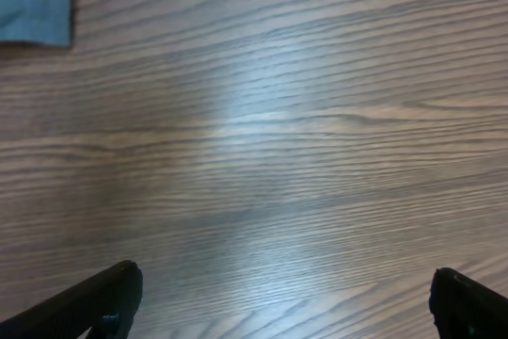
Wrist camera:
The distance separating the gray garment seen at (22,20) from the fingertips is 19 centimeters.
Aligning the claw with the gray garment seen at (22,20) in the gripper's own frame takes 14 centimeters left and 7 centimeters up.
